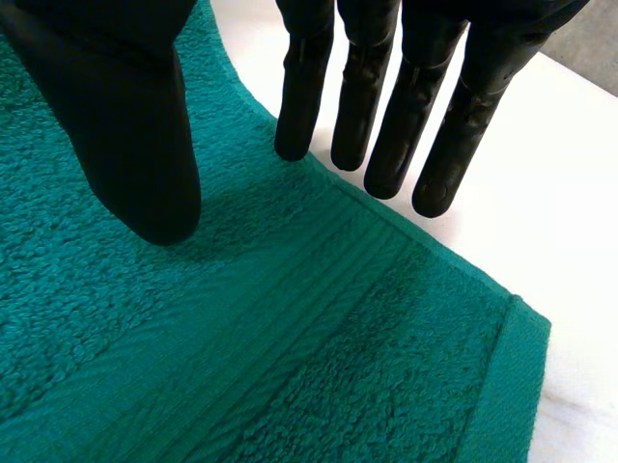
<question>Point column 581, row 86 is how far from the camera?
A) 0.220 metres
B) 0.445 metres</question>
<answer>B) 0.445 metres</answer>
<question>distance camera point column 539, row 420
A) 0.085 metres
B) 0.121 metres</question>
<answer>B) 0.121 metres</answer>
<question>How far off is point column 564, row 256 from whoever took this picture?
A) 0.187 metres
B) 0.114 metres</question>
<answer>A) 0.187 metres</answer>
